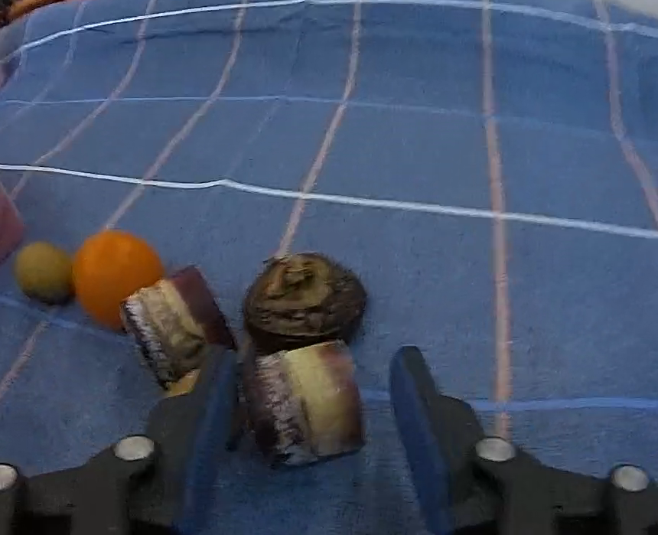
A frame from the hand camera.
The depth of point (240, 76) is 11.7 in.
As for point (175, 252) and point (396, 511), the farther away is point (175, 252).
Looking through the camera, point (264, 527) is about 4.6 in away.
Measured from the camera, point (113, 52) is 13.1 in away.
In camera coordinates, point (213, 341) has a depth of 5.4 in.
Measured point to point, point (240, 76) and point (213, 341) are 8.7 in apart.
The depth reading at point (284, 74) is 11.4 in.
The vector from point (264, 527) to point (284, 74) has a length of 10.4 in.
